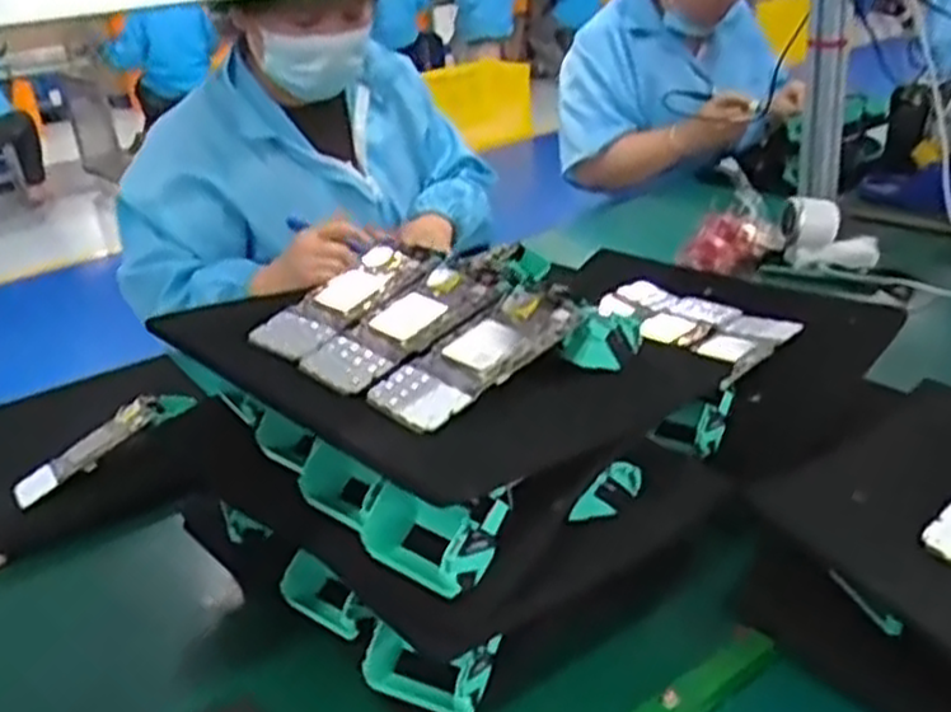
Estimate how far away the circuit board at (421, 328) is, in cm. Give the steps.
Endpoints: (321, 383), (518, 246)
Actual size ≈ 15.8 cm
Size in the image = √((518 − 321)² + (383 − 246)²) = 240 px
Focal length ≈ 920 px
Distance from the camera = focal length × actual size / size in the image = 920 × 15.8 / 240 = 60.6 cm
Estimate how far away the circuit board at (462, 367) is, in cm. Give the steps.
Endpoints: (390, 417), (566, 295)
Actual size ≈ 12.9 cm
Size in the image = √((566 − 390)² + (417 − 295)²) = 214 px
Distance from the camera = focal length × actual size / size in the image = 920 × 12.9 / 214 = 55.5 cm
